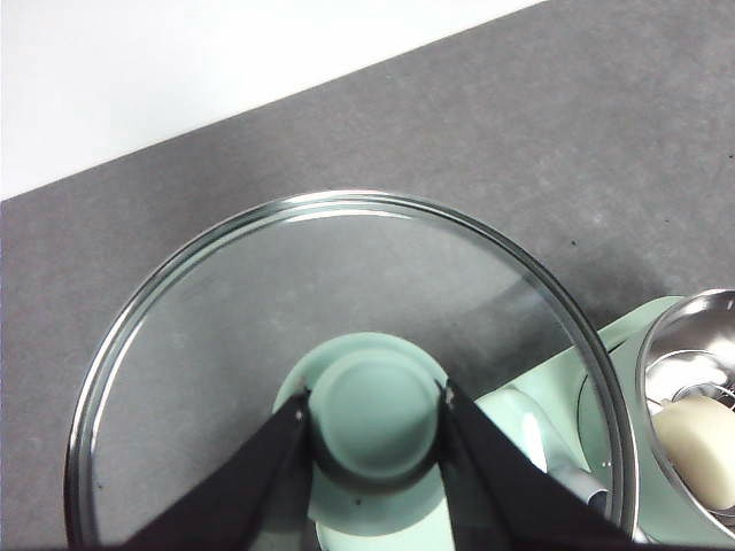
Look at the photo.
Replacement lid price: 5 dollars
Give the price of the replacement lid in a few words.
5 dollars
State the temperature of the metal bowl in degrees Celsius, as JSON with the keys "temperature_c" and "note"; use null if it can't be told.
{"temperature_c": null, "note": "The temperature can't be told from the photo."}
Tell me the distance from the viewpoint to point (433, 428).
107mm
So how far away from us is the smooth bun at (699, 449) in this picture?
337mm
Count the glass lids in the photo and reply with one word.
One
I'm trying to figure out if point (435, 210) or point (541, 149) is closer to the camera. Which?
point (435, 210)
Compute the depth of point (597, 99) in camera coordinates.
588mm
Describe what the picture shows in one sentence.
A gripper is over the pale green knob of a clear glass lid with a shiny metal rim, above a dark grey surface, with a pale green appliance and a metal bowl holding a smooth cream-coloured item at the right.
